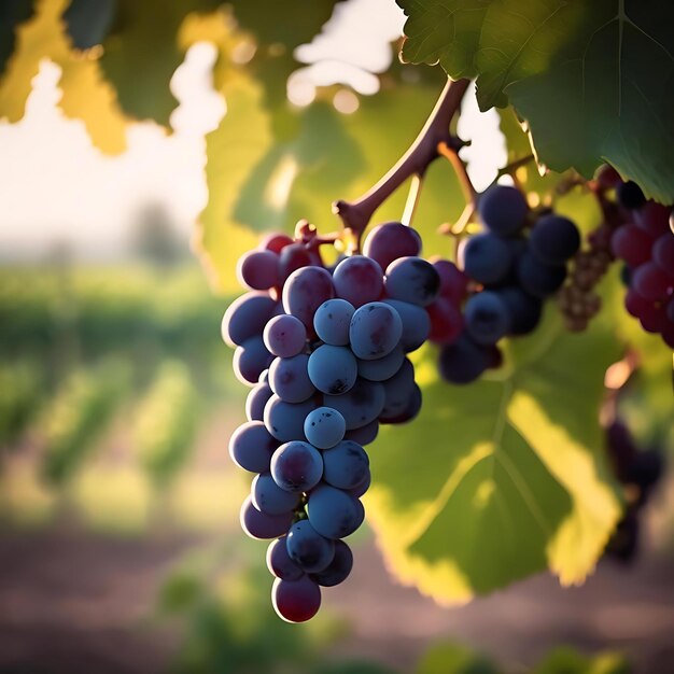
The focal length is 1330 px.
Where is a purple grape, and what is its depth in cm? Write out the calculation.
Pixel: (263, 522)
Endpoints: (239, 516), (288, 528)
Size in the image = sqrt((288 - 239)^2 + (528 - 516)^2) = 50 px
True size: about 1.4 cm
Depth = focal length * true size / size in the image = 1330 * 1.4 / 50 = 37.2 cm
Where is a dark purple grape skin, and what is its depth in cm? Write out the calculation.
Pixel: (391, 242)
Endpoints: (363, 248), (420, 238)
Size in the image = sqrt((420 - 363)^2 + (248 - 238)^2) = 58 px
True size: about 1.8 cm
Depth = focal length * true size / size in the image = 1330 * 1.8 / 58 = 41.3 cm
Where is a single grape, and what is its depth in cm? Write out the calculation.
Pixel: (307, 293)
Endpoints: (297, 317), (318, 267)
Size in the image = sqrt((318 - 297)^2 + (317 - 267)^2) = 54 px
True size: about 1.6 cm
Depth = focal length * true size / size in the image = 1330 * 1.6 / 54 = 39.4 cm
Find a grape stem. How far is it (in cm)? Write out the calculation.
Pixel: (408, 160)
Endpoints: (347, 228), (468, 80)
Size in the image = sqrt((468 - 347)^2 + (228 - 80)^2) = 191 px
True size: about 6.2 cm
Depth = focal length * true size / size in the image = 1330 * 6.2 / 191 = 43.2 cm
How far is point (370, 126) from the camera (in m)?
0.615
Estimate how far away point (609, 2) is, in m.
0.391
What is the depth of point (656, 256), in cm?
44.4
